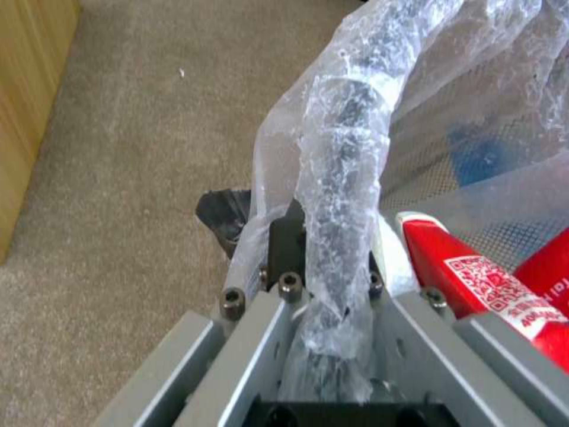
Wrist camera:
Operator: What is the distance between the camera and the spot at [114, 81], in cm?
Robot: Around 51.1cm
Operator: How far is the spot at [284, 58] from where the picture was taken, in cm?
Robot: Around 69.0cm
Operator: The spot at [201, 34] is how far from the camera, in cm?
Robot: Around 64.5cm
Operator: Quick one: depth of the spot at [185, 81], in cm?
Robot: Around 56.4cm
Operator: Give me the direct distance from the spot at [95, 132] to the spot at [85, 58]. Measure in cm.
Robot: Around 13.9cm
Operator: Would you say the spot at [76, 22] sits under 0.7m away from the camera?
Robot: Yes
